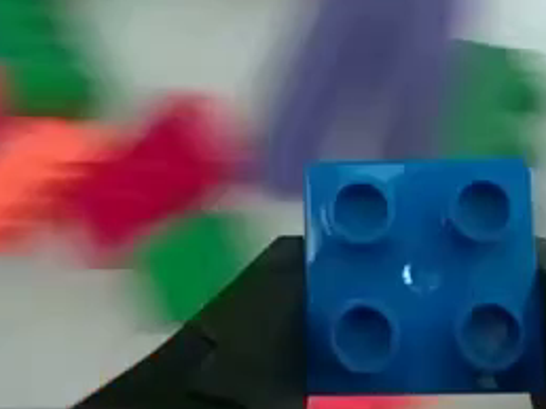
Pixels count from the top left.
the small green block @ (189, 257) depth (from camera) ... 21.7cm.
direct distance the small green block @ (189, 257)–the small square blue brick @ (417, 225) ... 14.3cm.
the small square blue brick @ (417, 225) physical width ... 3.0cm.
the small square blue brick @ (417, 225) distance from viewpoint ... 8.8cm.
